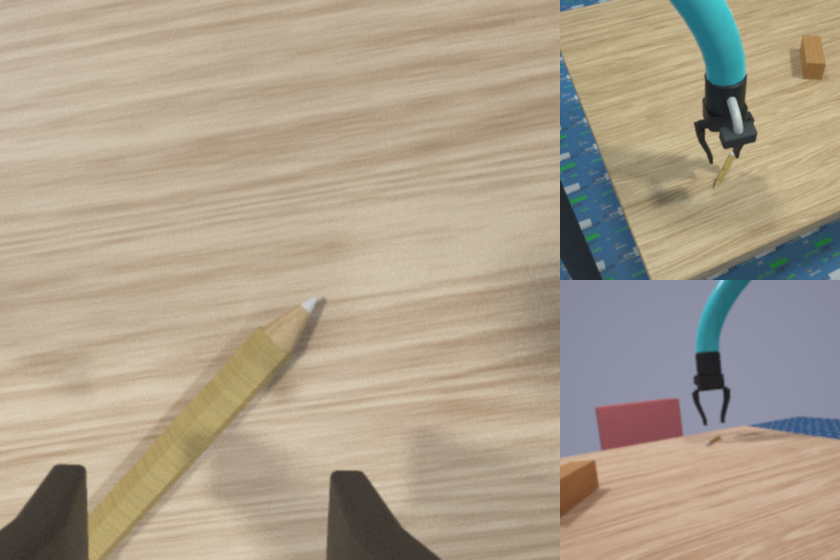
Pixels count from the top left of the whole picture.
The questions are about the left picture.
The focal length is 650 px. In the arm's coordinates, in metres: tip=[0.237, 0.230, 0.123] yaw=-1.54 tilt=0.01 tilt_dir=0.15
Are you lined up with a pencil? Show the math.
Pencil: pixel (195, 430)
Spot straight below the gripper: (208, 434)
Gap right in the picture: about -0.003 m
Gap up in the picture: about 0.001 m
Picture right, in the arm's axes = (cos(yaw), sin(yaw)) = (cos(-1.54), sin(-1.54)) = (0.031, -1.000)
Picture up, in the arm's axes = (-sin(yaw), cos(yaw)) = (1.000, 0.031)
Move = gap right * picture right + gap up * picture up = -0.003 * (0.031, -1.000) + 0.001 * (1.000, 0.031) = (0.001, 0.003) m
Goal = tip + move = (0.237, 0.230) + (0.001, 0.003) = (0.238, 0.233) m
Length of the move = sqrt(0.001^2 + 0.003^2) = 0.003 m
Lined up (within 0.02 m)? 0.003 < 0.02, so yes
